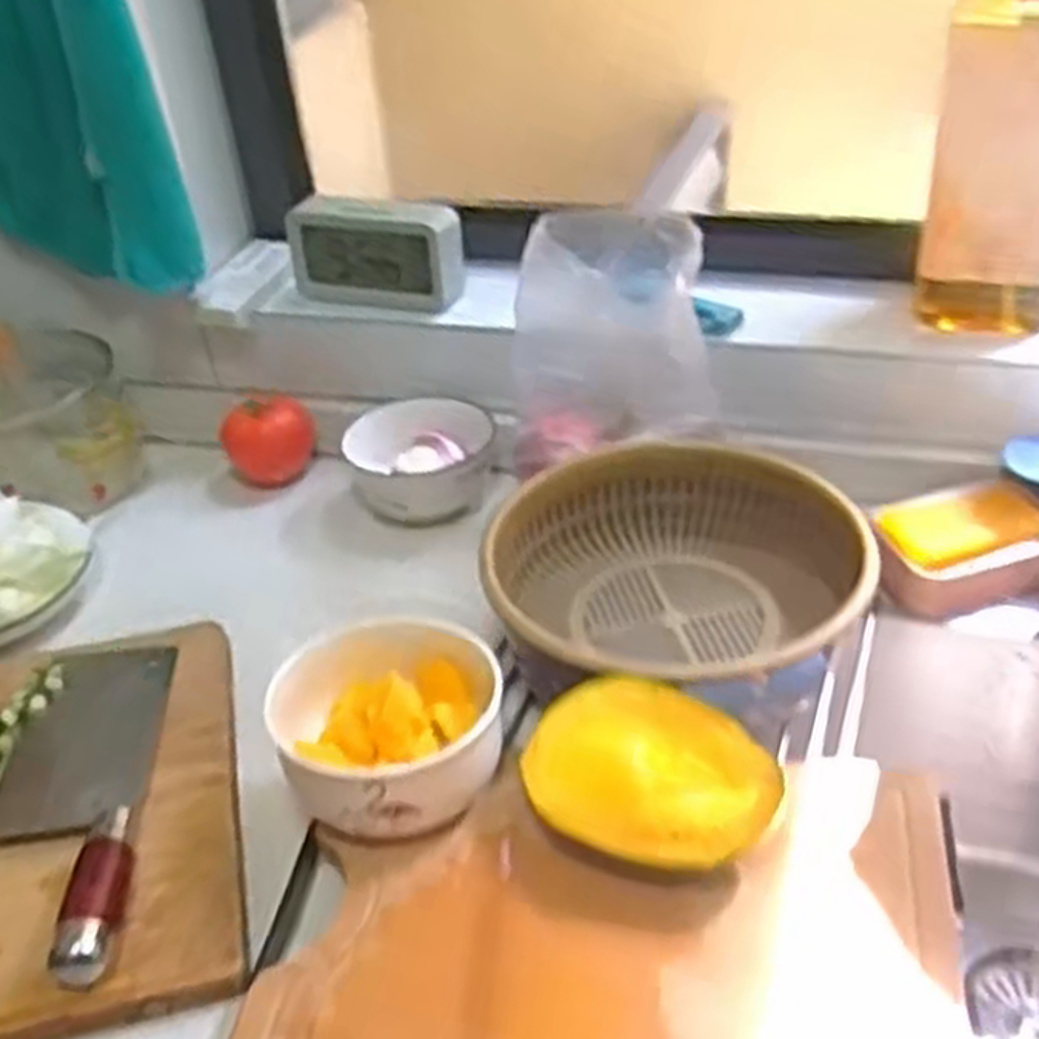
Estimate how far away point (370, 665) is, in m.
0.624
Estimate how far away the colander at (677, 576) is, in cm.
74.8
